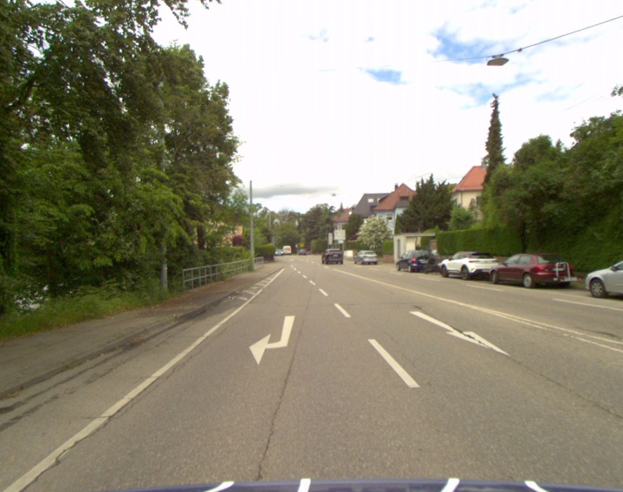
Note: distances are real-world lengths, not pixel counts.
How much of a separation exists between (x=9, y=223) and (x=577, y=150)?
21.3 metres

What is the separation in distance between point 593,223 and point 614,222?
188 cm

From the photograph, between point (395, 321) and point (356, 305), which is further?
point (356, 305)

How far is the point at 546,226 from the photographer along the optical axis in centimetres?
1954

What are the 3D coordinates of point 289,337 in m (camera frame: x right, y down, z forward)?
(-0.47, 1.90, 9.00)

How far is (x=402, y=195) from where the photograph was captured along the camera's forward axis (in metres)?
73.6

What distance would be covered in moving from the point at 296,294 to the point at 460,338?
1052cm

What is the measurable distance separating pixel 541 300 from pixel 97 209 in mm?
15091

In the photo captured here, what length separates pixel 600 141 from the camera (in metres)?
18.9

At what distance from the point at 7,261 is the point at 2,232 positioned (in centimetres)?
201

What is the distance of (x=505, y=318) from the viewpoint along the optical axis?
10398mm

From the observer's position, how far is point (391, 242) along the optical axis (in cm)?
4732

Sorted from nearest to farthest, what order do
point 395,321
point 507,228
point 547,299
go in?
point 395,321 → point 547,299 → point 507,228

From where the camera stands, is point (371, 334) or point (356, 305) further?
point (356, 305)

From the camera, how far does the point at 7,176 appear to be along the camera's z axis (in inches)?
259

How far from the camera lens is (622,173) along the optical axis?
621 inches

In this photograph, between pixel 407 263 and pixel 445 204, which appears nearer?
pixel 407 263

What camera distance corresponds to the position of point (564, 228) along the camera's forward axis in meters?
20.7

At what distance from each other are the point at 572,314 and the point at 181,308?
11431 mm

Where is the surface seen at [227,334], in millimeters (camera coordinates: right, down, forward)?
(-1909, 1987, 9717)

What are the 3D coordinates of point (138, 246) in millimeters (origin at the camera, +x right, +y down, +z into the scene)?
(-5634, 41, 14162)

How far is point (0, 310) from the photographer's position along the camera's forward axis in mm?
9604

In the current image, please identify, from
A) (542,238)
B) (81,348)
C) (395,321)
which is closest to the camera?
(81,348)
